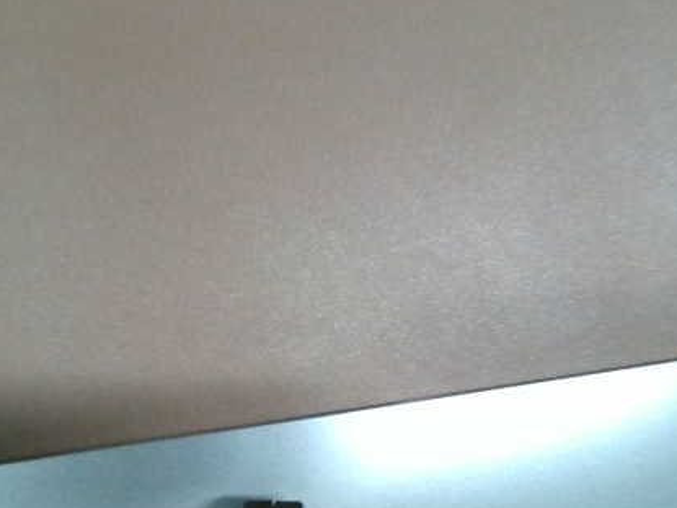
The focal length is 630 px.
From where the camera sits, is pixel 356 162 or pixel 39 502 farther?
pixel 356 162

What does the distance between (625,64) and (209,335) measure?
0.17m

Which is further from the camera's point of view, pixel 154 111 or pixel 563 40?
pixel 563 40

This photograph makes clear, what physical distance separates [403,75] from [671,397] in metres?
0.13

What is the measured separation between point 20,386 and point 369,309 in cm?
10.6

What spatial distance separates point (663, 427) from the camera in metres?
0.20

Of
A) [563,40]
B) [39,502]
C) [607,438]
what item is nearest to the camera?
[39,502]

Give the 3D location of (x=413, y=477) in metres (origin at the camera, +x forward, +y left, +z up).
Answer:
(0.185, -0.022, -0.067)

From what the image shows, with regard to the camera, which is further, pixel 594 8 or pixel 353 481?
pixel 594 8

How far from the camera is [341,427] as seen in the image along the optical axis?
0.18m

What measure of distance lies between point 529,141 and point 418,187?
41 mm

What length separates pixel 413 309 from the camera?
0.20 meters

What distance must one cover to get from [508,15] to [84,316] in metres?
0.17

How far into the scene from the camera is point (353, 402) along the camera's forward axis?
0.19 m

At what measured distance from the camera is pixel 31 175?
18.8 cm

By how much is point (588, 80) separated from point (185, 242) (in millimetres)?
144

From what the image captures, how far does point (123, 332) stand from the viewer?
18.5 cm

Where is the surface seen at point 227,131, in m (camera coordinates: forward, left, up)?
(0.199, 0.035, 0.038)

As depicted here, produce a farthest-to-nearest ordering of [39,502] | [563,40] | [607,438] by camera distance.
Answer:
1. [563,40]
2. [607,438]
3. [39,502]

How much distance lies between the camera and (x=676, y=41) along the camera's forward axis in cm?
22.8

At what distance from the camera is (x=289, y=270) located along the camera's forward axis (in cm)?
19.6

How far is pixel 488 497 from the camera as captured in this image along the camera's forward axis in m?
0.19

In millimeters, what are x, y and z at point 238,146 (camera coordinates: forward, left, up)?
(199, 31, 33)
